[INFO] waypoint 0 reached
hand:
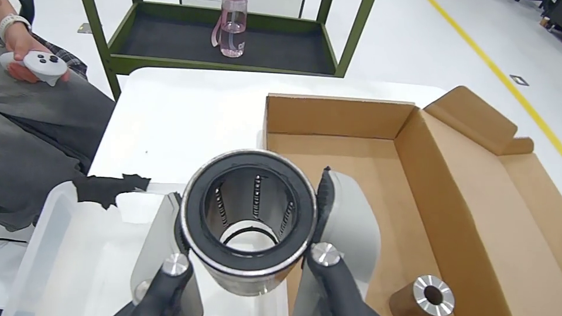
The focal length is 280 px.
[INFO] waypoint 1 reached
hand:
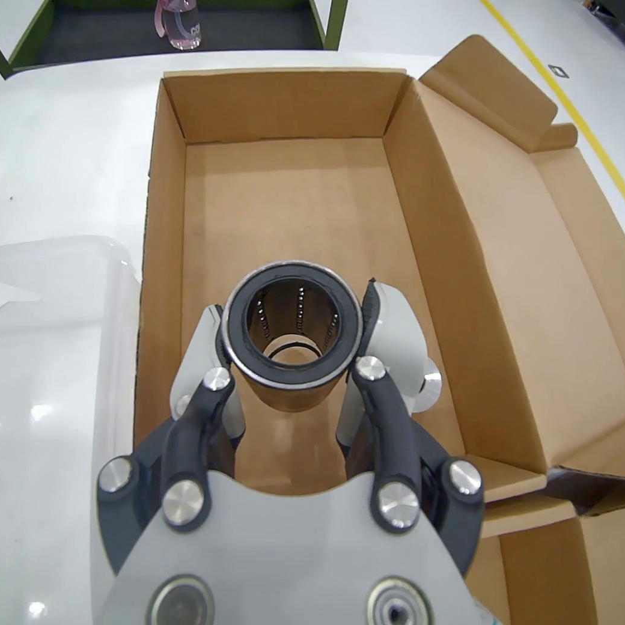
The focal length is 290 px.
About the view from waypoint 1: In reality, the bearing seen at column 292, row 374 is 5.1 centimetres wide.
